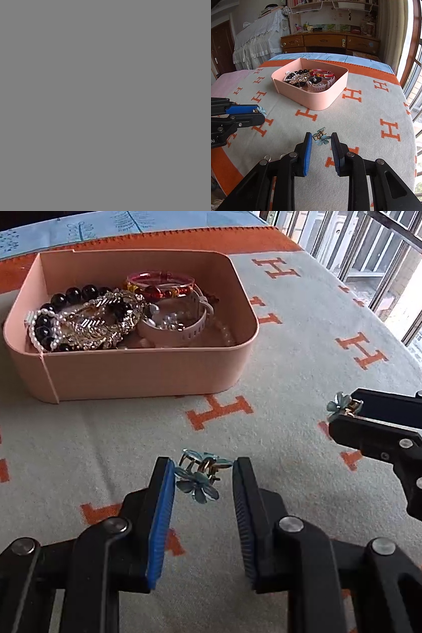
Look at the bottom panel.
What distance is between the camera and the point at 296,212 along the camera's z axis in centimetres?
69.4

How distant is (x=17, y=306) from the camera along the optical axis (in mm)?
181

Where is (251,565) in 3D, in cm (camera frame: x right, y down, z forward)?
(1.1, 3.9, 7.7)

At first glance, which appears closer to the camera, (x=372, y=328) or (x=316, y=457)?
(x=316, y=457)

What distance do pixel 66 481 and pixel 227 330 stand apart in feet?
0.558

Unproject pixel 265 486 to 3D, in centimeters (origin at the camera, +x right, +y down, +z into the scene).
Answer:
(3.5, 4.1, 19.3)

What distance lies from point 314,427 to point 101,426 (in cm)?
15.2

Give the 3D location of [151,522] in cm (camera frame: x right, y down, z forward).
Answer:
(-1.7, 2.9, 8.5)

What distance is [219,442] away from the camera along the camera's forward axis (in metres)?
0.204

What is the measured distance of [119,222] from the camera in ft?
1.168

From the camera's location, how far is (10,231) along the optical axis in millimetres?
320

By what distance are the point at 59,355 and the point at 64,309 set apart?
11.0 centimetres

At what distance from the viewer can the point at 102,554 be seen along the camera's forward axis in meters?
0.070

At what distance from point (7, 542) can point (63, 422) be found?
0.090 m

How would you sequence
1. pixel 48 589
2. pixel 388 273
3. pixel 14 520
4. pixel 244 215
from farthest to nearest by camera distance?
pixel 388 273 → pixel 244 215 → pixel 14 520 → pixel 48 589

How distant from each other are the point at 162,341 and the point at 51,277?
13.0 centimetres

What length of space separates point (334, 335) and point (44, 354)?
0.260 m

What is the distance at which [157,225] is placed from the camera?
36.1 centimetres

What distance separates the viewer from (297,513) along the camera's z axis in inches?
7.32

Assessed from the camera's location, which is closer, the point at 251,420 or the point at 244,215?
the point at 251,420

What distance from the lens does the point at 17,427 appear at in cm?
18.2

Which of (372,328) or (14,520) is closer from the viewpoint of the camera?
(14,520)

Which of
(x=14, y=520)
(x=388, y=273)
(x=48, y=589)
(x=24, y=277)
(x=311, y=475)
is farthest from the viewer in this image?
(x=388, y=273)
